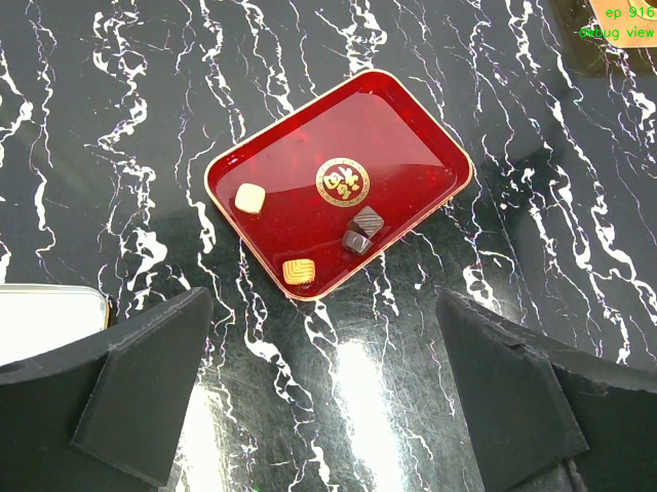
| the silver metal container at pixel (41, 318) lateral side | left |
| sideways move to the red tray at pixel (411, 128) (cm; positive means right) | +9 |
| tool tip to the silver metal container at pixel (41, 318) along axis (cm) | 9 |
